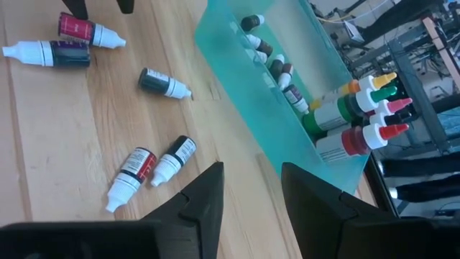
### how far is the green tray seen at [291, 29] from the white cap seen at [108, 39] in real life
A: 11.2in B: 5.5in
A

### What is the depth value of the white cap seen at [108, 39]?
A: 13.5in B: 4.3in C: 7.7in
C

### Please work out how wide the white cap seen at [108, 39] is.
0.6in

